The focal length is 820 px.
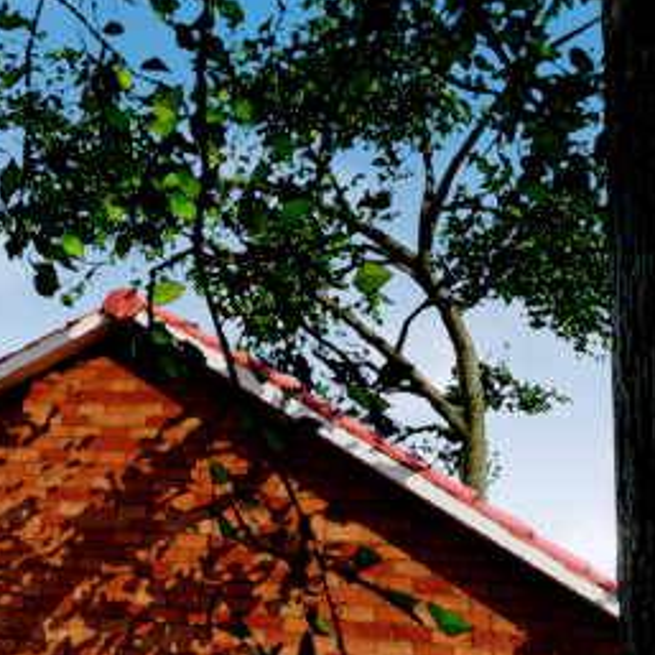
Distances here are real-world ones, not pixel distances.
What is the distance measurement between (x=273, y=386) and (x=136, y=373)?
145cm

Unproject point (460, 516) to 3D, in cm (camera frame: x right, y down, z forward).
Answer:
(106, 154, 708)

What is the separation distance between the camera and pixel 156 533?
25.5ft

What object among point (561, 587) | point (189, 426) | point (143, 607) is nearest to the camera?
point (561, 587)

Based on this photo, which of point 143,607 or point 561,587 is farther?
point 143,607

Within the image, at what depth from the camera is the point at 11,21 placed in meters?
2.43

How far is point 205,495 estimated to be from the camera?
25.7 ft

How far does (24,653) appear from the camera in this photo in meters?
7.55

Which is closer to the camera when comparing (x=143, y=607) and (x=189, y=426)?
(x=143, y=607)

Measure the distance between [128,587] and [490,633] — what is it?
3205 mm

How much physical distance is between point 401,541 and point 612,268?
5.08 meters

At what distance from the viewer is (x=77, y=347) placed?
8.55 meters

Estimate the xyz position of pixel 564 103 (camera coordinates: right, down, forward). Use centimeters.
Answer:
(102, -99, 357)

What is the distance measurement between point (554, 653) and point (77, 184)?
18.6 ft

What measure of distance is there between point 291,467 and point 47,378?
9.45 ft

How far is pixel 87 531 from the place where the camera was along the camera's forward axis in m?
7.88

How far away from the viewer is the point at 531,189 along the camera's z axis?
335 cm

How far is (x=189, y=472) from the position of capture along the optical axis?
793cm

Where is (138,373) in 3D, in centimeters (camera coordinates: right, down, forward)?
(-200, 45, 843)

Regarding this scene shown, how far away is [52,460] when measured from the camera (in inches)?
324

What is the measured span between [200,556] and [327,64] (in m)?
11.4

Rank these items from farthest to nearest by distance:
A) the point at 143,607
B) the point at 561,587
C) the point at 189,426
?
the point at 189,426
the point at 143,607
the point at 561,587
